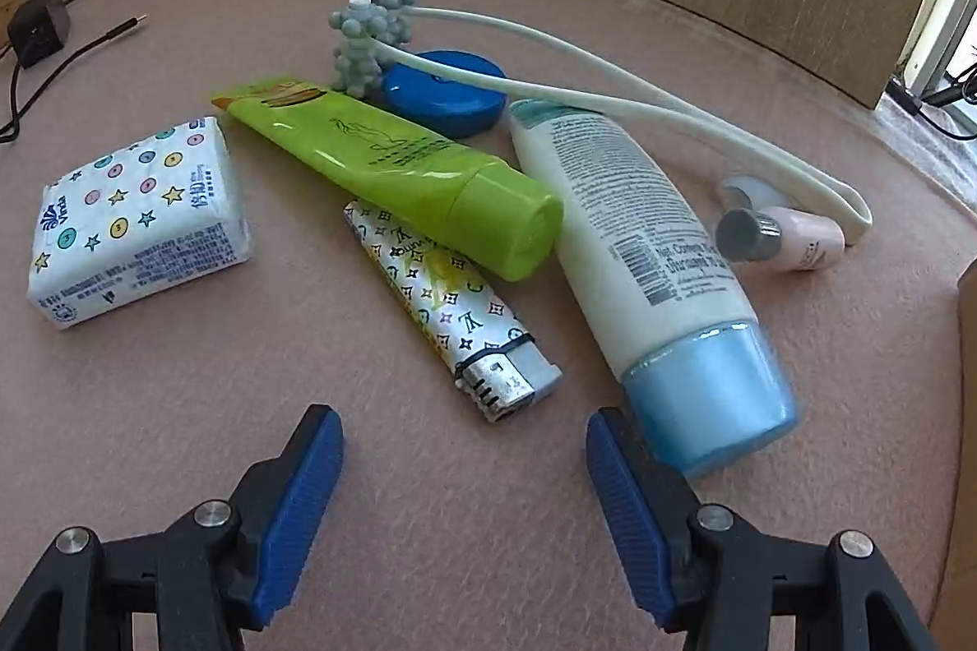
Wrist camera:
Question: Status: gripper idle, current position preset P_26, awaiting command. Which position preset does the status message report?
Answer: Preset P_26

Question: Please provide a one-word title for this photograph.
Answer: Assortment

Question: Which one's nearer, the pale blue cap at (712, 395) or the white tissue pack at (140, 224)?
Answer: the pale blue cap

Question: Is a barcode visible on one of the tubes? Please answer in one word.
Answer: Yes

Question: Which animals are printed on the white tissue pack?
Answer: None; it shows stars and circles.

